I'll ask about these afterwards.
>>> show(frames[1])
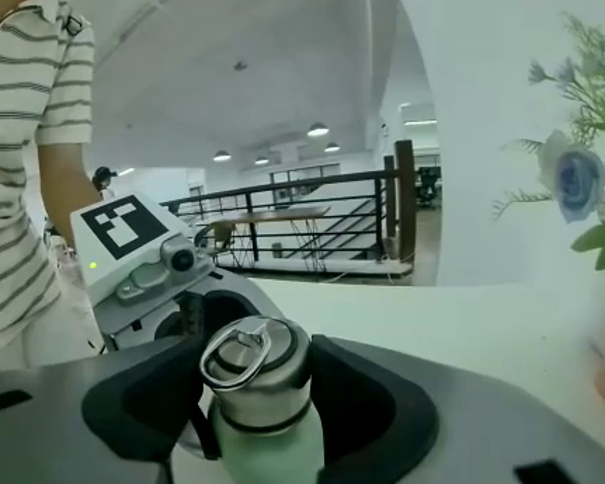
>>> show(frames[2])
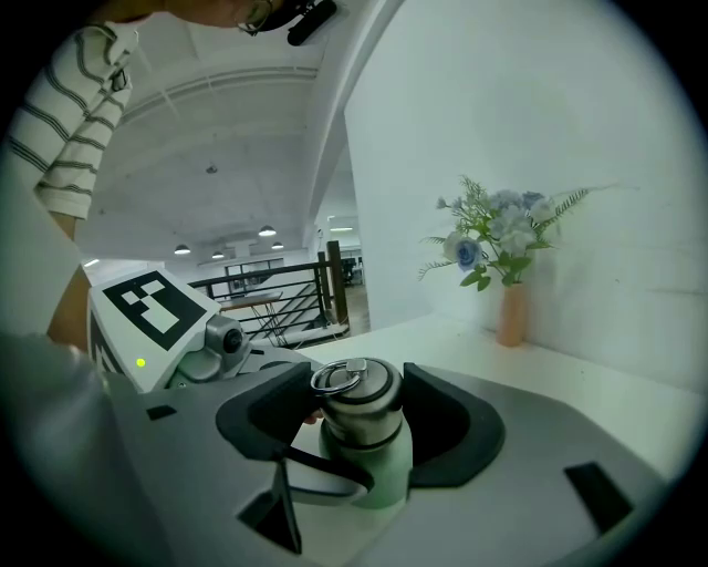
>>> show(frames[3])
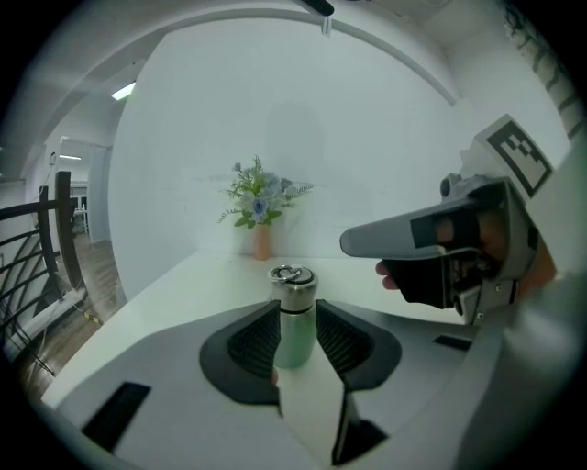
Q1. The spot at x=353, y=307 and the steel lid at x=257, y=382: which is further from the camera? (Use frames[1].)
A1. spot at x=353, y=307

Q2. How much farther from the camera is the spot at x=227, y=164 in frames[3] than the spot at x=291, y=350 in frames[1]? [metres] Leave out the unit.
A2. 0.35

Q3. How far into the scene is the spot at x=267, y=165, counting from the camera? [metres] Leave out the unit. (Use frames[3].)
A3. 0.46

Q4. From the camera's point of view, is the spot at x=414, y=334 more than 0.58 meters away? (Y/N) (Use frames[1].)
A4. N

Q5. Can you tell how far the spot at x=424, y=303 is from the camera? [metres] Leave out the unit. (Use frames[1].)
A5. 0.33

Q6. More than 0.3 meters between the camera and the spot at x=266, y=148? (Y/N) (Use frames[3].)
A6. Y

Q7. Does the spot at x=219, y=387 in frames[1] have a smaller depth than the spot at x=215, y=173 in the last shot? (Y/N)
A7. Y

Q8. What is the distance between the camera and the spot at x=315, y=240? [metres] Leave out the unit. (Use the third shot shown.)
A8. 0.55

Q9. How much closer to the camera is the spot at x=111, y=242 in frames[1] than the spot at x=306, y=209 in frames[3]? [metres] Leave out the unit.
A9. 0.41

